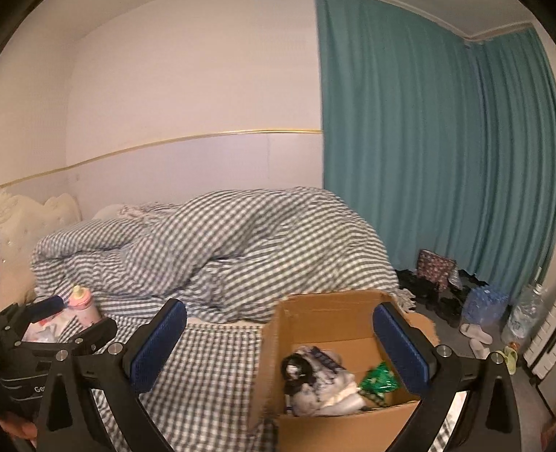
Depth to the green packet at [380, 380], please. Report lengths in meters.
about 0.316 m

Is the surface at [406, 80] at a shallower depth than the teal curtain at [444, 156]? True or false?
true

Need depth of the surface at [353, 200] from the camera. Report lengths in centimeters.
about 147.3 cm

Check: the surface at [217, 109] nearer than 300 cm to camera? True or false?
true

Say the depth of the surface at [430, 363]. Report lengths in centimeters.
about 5.8 cm

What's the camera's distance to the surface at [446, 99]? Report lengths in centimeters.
about 120.4 cm

